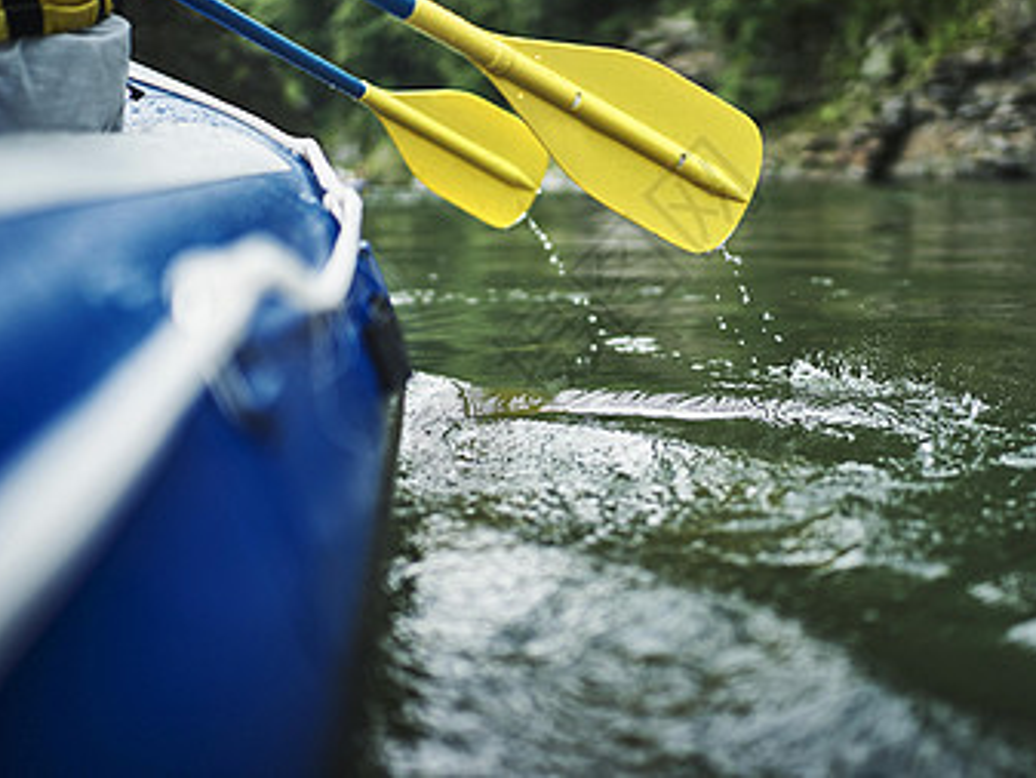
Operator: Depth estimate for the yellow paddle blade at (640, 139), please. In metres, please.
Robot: 2.008 metres
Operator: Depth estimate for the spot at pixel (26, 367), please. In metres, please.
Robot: 0.983 metres
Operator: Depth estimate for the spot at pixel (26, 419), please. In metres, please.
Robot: 0.970 metres
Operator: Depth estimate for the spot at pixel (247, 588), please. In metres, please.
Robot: 1.052 metres
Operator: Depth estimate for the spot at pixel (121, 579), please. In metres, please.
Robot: 0.991 metres
